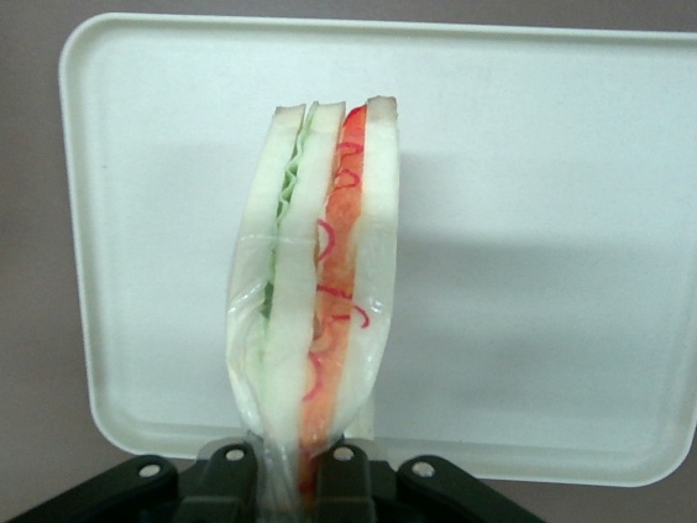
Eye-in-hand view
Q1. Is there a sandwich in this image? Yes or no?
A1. Yes

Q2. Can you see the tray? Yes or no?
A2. Yes

